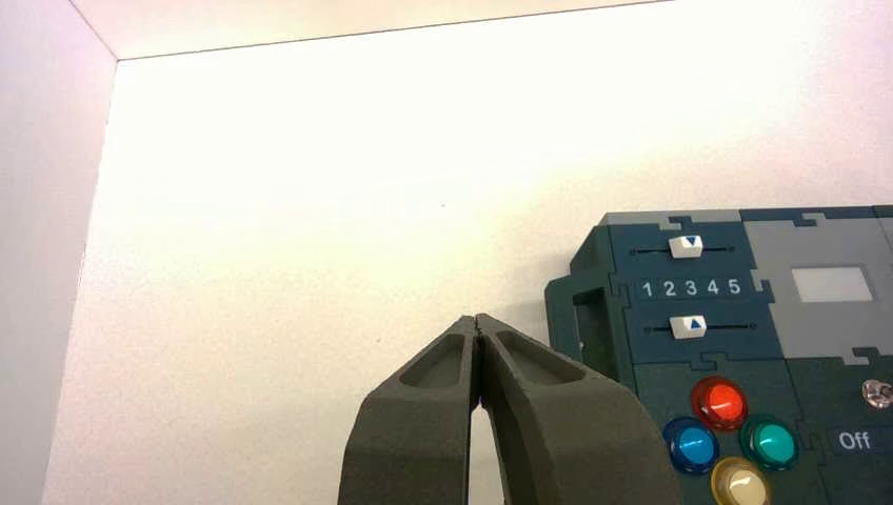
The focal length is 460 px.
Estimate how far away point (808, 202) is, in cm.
43.4
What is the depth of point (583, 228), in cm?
42.6
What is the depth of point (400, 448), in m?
0.07
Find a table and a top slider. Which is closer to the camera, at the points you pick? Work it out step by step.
Table: pixel (264, 264), depth ≈ 41.5 cm
Top slider: pixel (685, 246), depth ≈ 31.0 cm
Comparison: 31.0 < 41.5
Closer: top slider
